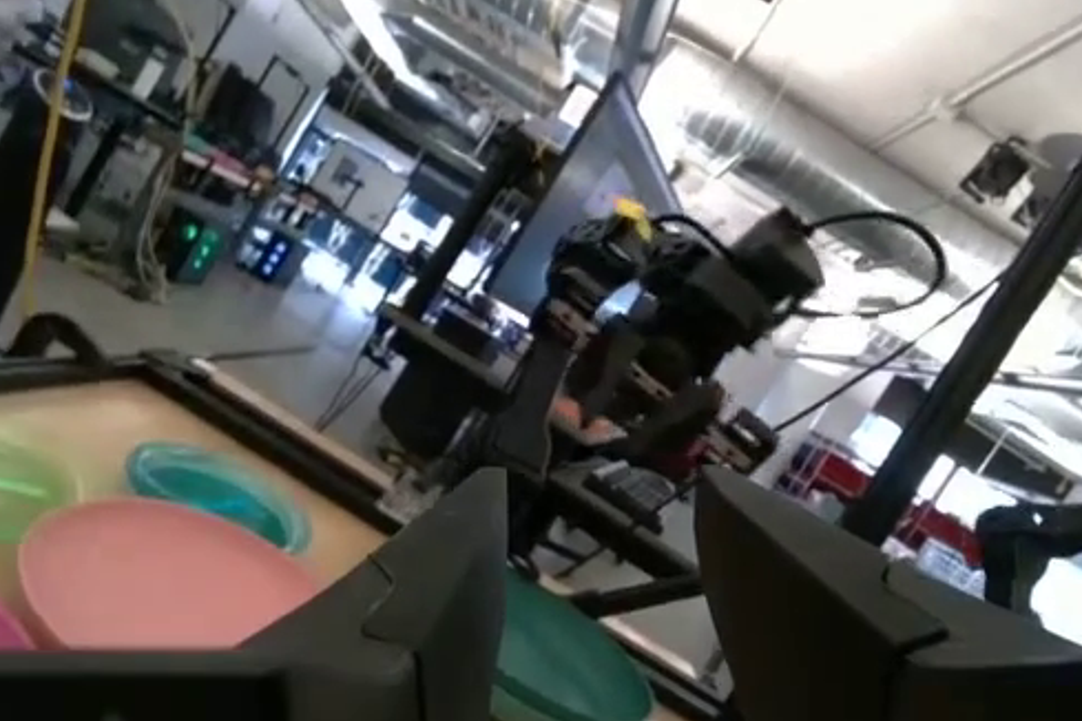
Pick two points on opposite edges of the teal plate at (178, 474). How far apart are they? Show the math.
True size ~ 15.5 cm
Opposite edges: (129, 455), (309, 524)
Size in the image = sqrt((309 - 129)**2 + (524 - 455)**2) = 193 px
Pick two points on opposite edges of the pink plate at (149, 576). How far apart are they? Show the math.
True size ~ 18.4 cm
Opposite edges: (21, 573), (308, 573)
Size in the image = 308 - 21 = 287 px
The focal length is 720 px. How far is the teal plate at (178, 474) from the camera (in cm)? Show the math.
Distance = focal length * true size / size in the image = 720 * 15.5 / 193 = 57.8 cm
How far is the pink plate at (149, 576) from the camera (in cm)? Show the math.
Distance = focal length * true size / size in the image = 720 * 18.4 / 287 = 46.2 cm
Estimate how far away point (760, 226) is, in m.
0.490
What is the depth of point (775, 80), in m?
3.819
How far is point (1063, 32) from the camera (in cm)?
259.7
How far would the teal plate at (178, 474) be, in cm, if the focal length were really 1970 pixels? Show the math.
Distance = focal length * true size / size in the image = 1970 * 15.5 / 193 = 158.2 cm
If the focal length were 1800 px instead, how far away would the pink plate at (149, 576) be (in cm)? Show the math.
Distance = focal length * true size / size in the image = 1800 * 18.4 / 287 = 115.4 cm
